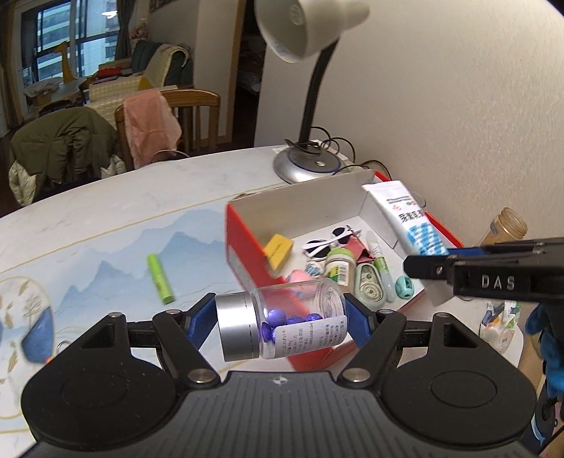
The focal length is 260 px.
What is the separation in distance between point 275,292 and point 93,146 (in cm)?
117.9

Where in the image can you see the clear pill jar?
[282,322]

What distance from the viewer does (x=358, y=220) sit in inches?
20.03

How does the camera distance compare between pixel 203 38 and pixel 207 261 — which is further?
pixel 203 38

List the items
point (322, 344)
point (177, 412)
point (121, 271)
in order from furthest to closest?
point (121, 271), point (322, 344), point (177, 412)

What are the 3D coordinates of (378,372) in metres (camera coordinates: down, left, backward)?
(0.037, -0.026, -0.060)

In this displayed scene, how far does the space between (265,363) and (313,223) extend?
24.8cm

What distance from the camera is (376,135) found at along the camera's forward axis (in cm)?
67.2

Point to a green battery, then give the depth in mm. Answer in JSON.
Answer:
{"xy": [161, 279], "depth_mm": 334}

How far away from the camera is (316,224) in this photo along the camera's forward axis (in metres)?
0.457

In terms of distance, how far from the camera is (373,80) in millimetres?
608

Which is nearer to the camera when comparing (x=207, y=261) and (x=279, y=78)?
(x=207, y=261)

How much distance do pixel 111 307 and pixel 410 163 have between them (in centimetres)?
71.3

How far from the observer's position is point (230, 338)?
0.371 ft

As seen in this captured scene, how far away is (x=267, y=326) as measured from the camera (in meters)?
0.118

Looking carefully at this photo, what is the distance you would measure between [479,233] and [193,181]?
666 mm

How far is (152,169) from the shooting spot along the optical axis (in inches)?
21.40

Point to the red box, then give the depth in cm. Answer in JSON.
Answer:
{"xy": [247, 254], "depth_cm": 30.7}

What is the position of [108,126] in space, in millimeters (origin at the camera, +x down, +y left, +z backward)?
(-466, 736, -897)

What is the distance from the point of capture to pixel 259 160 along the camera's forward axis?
0.629 m
